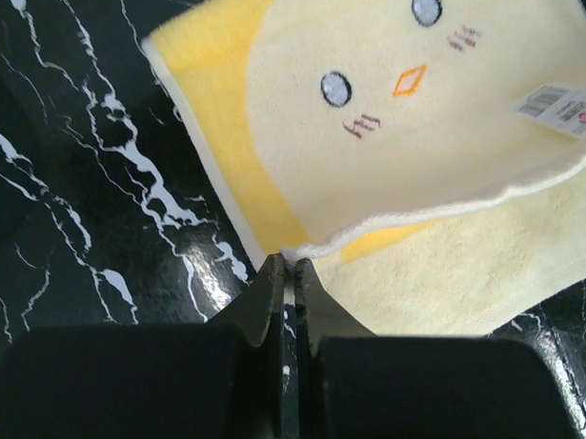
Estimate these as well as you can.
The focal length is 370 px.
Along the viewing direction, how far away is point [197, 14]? Approximately 21.0 centimetres.
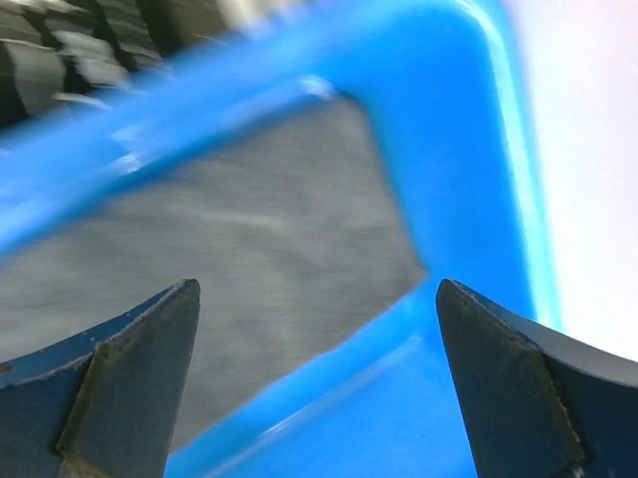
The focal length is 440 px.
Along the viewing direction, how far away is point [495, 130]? Approximately 19.7 centimetres.
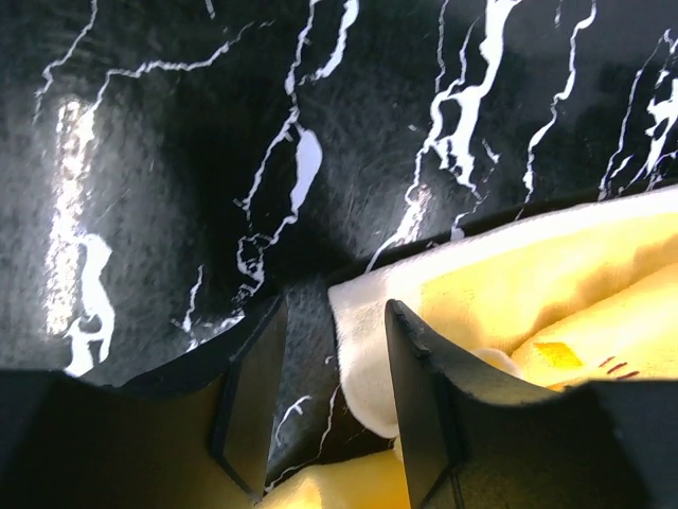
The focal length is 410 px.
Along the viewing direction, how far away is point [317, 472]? Approximately 18.2 centimetres.
